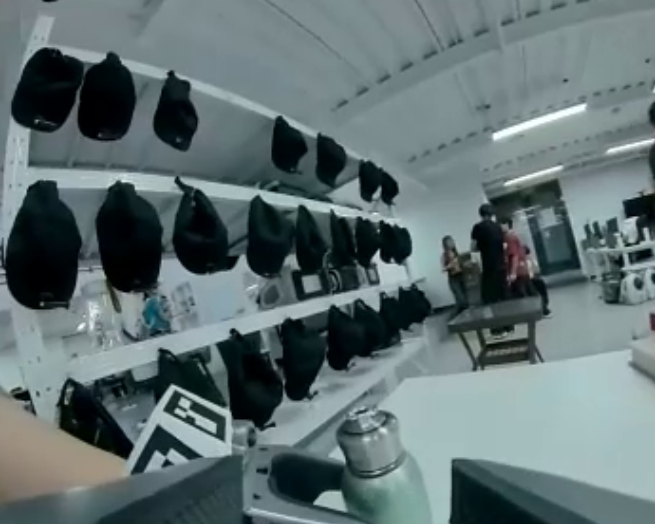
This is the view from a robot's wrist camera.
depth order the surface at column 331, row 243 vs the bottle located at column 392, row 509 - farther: The surface at column 331, row 243.
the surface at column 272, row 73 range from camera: 2.25 m.
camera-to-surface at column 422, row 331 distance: 1.91 m.
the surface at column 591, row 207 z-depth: 4.30 m.
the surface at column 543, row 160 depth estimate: 4.60 m.
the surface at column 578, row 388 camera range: 0.35 m.
